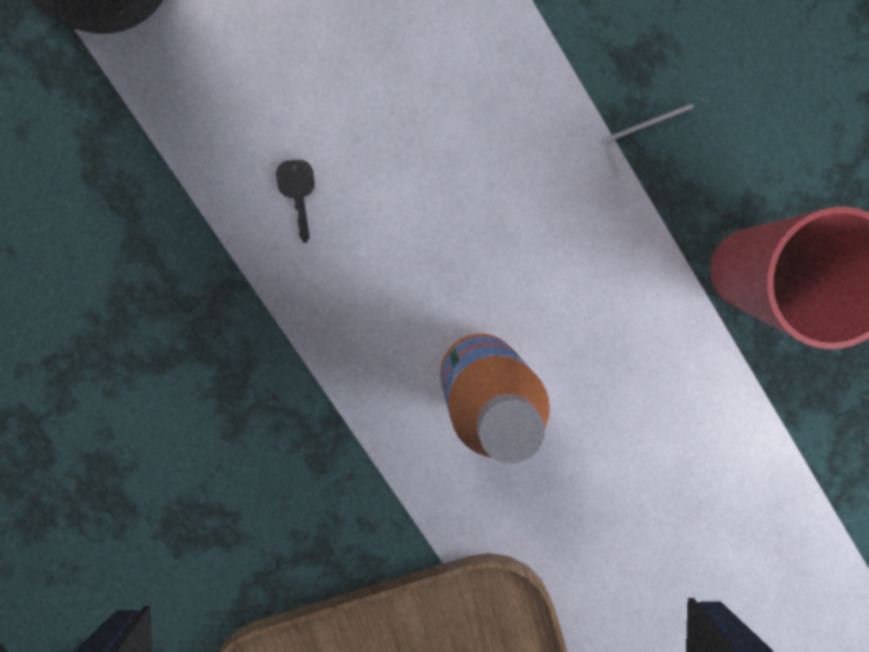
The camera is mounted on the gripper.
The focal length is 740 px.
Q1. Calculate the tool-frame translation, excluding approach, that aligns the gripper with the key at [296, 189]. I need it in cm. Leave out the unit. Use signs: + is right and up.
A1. [-7.4, 10.2]

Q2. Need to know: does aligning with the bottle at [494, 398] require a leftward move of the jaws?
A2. nope

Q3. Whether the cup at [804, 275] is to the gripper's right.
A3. yep

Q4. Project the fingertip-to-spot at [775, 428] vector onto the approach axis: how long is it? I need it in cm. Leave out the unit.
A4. 34.2

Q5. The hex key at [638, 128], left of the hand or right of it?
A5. right

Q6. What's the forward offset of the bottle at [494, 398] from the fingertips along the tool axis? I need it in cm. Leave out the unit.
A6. 20.9

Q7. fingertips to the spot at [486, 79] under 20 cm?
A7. nope

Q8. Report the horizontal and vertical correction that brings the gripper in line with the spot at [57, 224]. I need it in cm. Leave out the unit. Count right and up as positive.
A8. [-22.1, 8.1]

